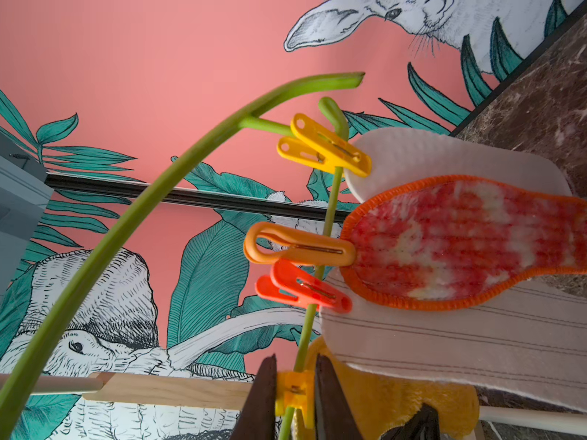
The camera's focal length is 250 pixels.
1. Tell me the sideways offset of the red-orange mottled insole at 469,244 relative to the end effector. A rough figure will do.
From here, 4 inches to the right.
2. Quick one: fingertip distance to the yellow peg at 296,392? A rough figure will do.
approx 1 inch
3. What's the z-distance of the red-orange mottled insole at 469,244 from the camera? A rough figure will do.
Its depth is about 6 inches.
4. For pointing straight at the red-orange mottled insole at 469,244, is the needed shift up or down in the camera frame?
Up, in the camera frame.
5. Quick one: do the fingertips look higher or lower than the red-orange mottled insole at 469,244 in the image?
In the image, the fingertips appear lower than the red-orange mottled insole at 469,244.
